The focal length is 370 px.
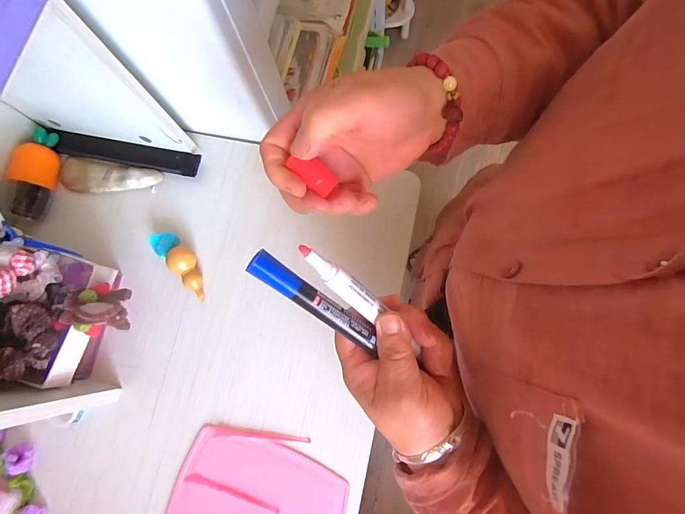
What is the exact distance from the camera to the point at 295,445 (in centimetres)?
39.1

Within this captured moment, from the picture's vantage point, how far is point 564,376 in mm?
180

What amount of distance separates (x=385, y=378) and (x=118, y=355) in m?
0.352

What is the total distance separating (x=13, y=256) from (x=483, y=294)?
42.2 centimetres

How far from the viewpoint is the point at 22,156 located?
0.447 meters

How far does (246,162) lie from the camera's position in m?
0.473

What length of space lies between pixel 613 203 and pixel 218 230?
392mm

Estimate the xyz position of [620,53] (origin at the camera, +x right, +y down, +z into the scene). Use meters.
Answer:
(0.147, -0.108, 0.195)

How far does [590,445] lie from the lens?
0.171 meters

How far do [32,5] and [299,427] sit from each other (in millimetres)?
403

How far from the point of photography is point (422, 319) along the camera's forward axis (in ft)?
0.798

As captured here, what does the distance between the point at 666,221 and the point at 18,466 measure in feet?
1.923

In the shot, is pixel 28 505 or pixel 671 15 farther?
pixel 28 505

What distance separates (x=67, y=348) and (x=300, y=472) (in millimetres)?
265

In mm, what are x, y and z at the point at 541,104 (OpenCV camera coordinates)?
(134, -103, 248)

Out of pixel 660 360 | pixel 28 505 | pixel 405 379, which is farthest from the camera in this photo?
pixel 28 505

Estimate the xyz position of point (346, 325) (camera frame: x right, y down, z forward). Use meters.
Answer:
(0.003, 0.043, 0.230)

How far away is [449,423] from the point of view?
0.230 meters

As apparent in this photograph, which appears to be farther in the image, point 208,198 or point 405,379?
point 208,198

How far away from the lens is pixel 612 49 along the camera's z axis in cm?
20.2

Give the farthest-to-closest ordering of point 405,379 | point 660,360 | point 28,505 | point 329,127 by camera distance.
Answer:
point 28,505, point 405,379, point 329,127, point 660,360

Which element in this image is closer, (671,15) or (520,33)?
(671,15)

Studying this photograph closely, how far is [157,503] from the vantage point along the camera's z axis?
1.267ft
